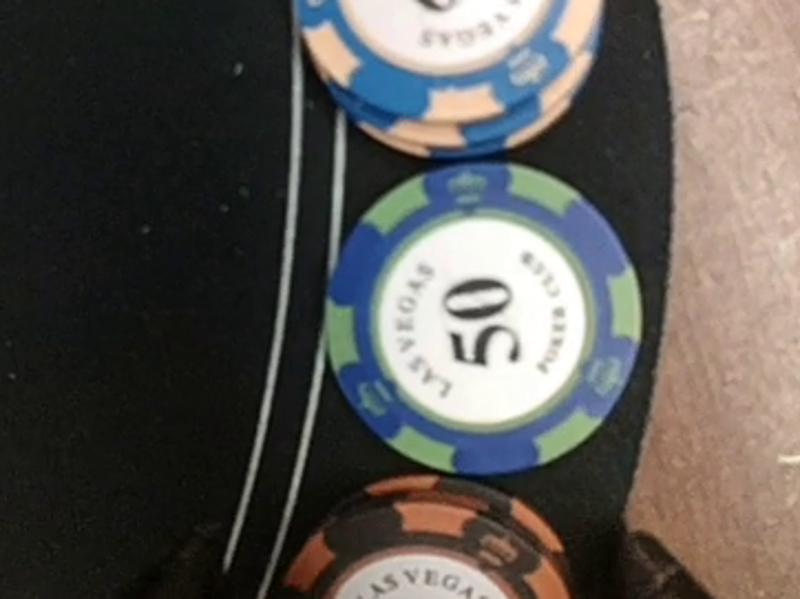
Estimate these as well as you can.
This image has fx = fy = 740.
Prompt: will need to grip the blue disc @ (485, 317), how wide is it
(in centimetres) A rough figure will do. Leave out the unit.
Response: 4

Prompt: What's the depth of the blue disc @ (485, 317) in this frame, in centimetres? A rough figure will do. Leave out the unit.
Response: 9

